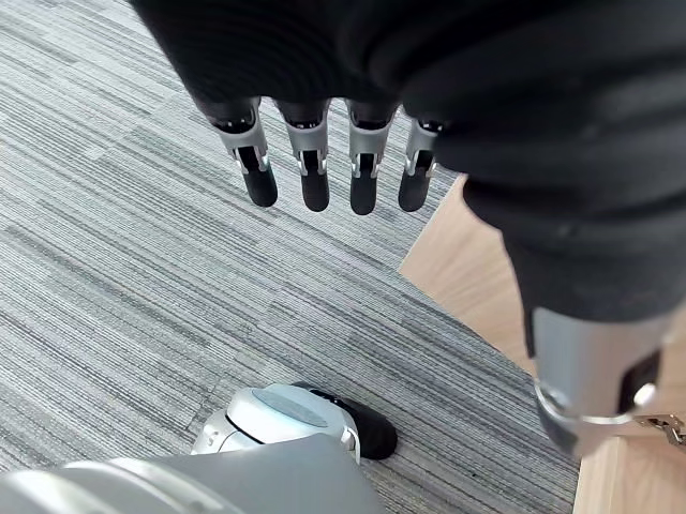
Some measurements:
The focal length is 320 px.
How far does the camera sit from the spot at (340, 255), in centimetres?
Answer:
65.9 centimetres
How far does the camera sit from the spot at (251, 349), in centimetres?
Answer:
55.7 centimetres
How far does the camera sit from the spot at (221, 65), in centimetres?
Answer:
6.4 centimetres
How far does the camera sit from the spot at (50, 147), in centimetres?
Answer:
67.1 centimetres
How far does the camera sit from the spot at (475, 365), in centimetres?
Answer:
59.9 centimetres
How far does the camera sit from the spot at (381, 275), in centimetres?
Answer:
65.1 centimetres
